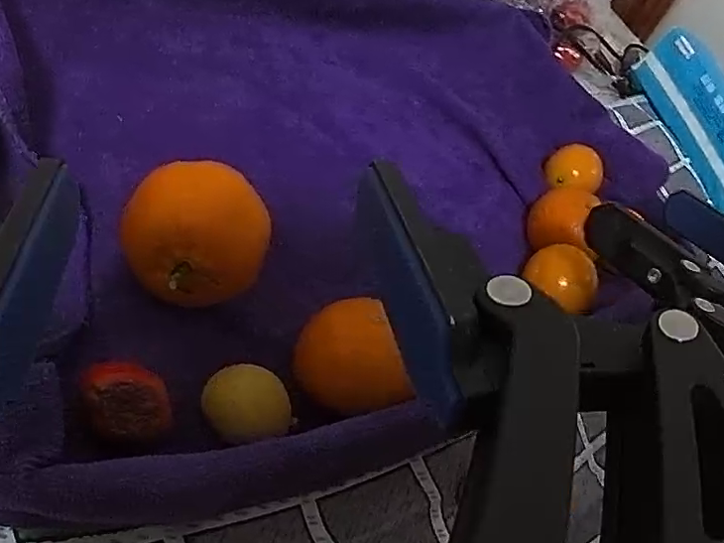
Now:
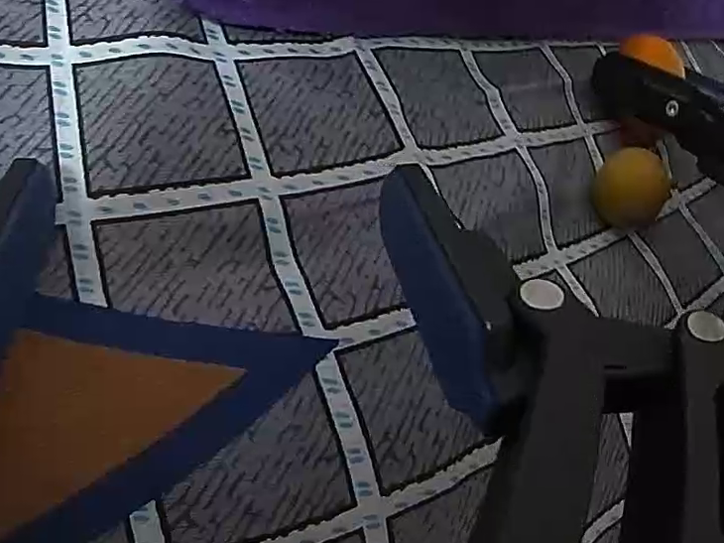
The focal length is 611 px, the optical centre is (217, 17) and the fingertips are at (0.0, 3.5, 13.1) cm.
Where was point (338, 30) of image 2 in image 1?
[146, 522]
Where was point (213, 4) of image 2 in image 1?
out of view
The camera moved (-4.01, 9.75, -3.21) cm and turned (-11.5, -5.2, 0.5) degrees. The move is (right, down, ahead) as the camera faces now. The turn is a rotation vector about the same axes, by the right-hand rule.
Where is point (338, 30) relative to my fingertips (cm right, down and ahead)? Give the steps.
Match in image 1: (146, 522)
Lens distortion: too large to triangulate
Depth by eye: about 16.9 cm
Right of the camera = (x - centre x) * depth / focal length = (338 - 217) * 16.9 / 611 = 3.3 cm
Down from the camera = (y - centre y) * depth / focal length = (30 - 17) * 16.9 / 611 = 0.4 cm
From the fingertips = (right, down, depth) - fingertips = (3.3, 0.4, 16.9) - (0.0, 3.5, 13.1) = (3.3, -3.1, 3.8) cm
If I closed now, would that point be between the fingertips? no
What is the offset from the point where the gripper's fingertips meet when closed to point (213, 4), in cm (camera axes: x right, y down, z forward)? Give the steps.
Match in image 1: out of view, so can't triangulate
Depth by eye: about 15.5 cm
Right of the camera = (x - centre x) * depth / focal length = (213 - 217) * 15.5 / 611 = -0.1 cm
Down from the camera = (y - centre y) * depth / focal length = (4 - 17) * 15.5 / 611 = -0.3 cm
From the fingertips = (right, down, depth) - fingertips = (-0.1, -0.3, 15.5) - (0.0, 3.5, 13.1) = (-0.1, -3.8, 2.4) cm
If I closed now, would that point be between the fingertips? no
